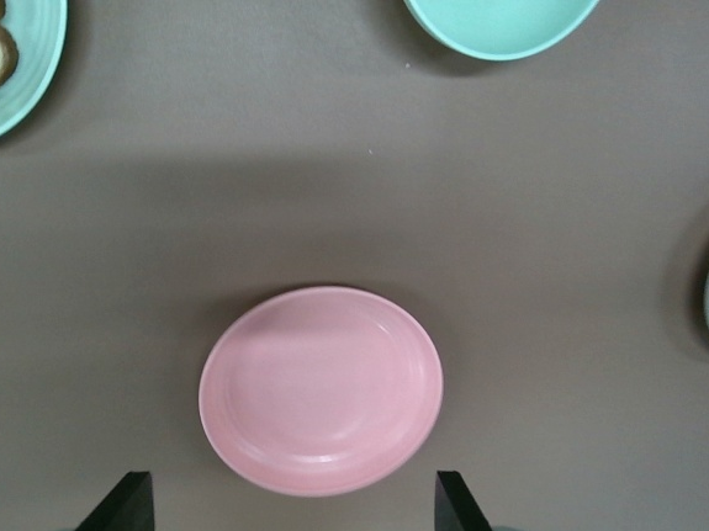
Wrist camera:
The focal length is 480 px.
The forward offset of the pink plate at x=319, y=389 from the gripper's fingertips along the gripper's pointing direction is 241 mm.
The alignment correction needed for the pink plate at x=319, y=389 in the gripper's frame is 5 mm right and 35 mm down.
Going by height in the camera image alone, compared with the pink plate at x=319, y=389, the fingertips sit lower.
